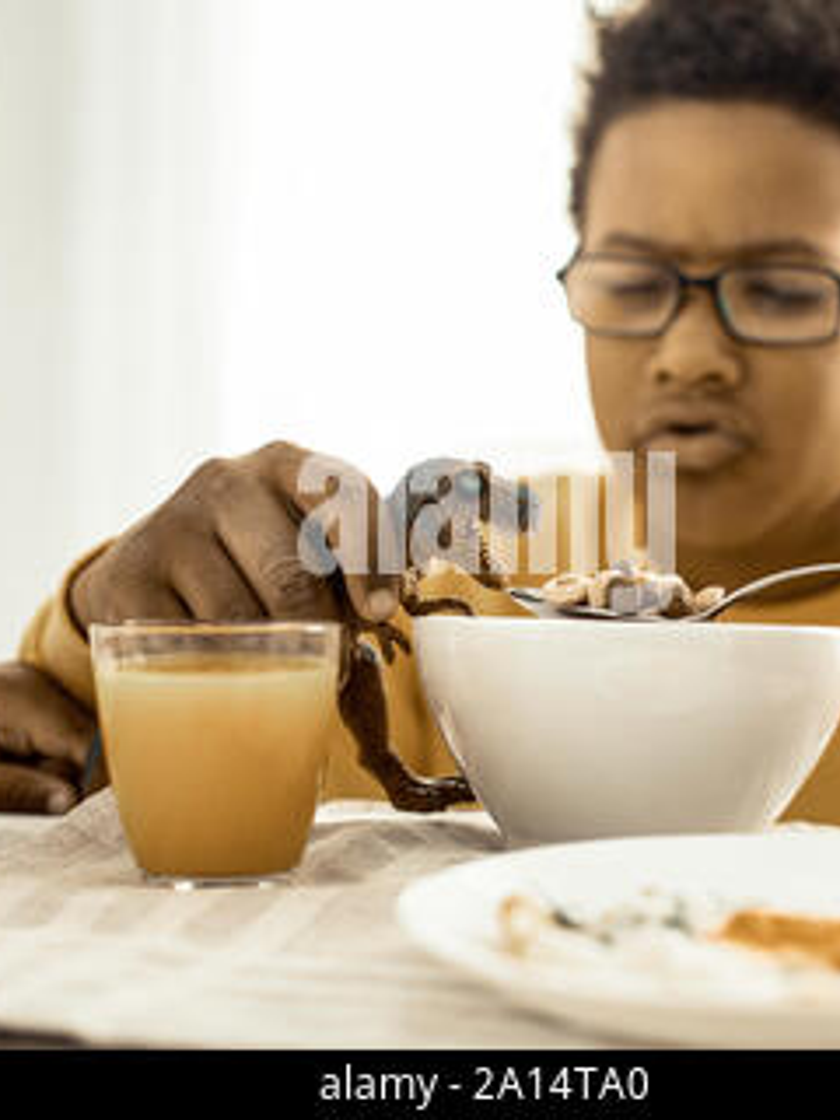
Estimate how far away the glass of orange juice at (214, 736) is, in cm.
59.0
